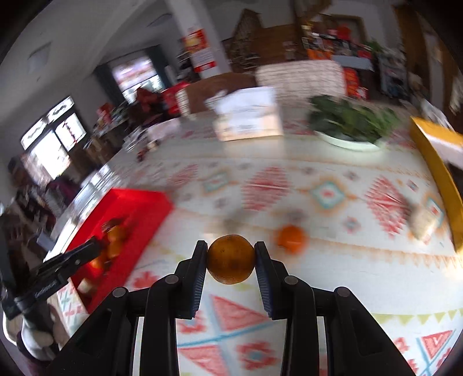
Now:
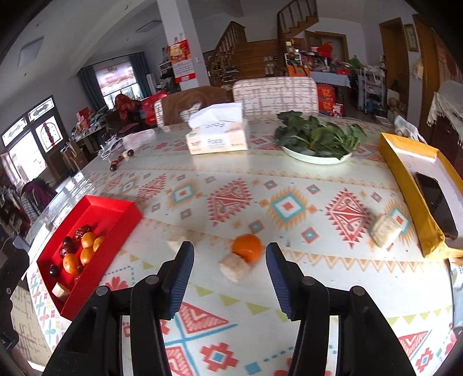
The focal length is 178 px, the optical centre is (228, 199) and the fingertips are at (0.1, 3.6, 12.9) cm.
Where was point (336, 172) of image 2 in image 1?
[372, 158]
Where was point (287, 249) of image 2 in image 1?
[330, 240]
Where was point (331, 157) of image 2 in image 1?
[367, 142]
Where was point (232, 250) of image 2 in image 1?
[274, 241]
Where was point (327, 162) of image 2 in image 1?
[363, 147]
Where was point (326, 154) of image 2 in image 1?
[361, 139]
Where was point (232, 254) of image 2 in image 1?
[275, 246]
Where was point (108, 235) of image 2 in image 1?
[137, 227]
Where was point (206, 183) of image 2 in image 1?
[240, 170]
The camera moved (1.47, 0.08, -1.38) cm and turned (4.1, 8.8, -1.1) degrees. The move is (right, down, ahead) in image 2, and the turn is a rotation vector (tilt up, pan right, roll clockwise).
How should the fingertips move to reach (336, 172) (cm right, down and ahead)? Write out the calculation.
In image 1: (372, 158)
Lens distortion: too large to triangulate
Depth ≈ 27.6 cm
Right of the camera ≈ 19.4 cm
Down from the camera ≈ -4.9 cm
Offset = (right, down, depth) - fingertips = (19.4, -4.9, 27.6) - (0.1, 3.6, 12.9) = (19.3, -8.5, 14.7) cm
Between the fingers? no
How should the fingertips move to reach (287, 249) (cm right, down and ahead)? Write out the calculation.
In image 1: (330, 240)
Lens distortion: too large to triangulate
Depth ≈ 19.5 cm
Right of the camera ≈ 6.9 cm
Down from the camera ≈ 5.8 cm
Offset = (right, down, depth) - fingertips = (6.9, 5.8, 19.5) - (0.1, 3.6, 12.9) = (6.8, 2.2, 6.6) cm
Between the fingers? no
